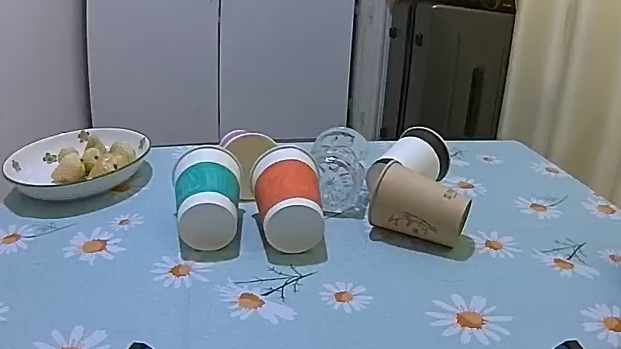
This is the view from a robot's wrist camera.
Q1. Do you know how wide the brown paper cup at pixel 416,205 is, in cm?
A1. 5.7

Q2. What is the longest dimension of the brown paper cup at pixel 416,205, in cm?
A2. 9.2

Q3. From this vantage point, how far off is the brown paper cup at pixel 416,205, in cm?
A3. 44.9

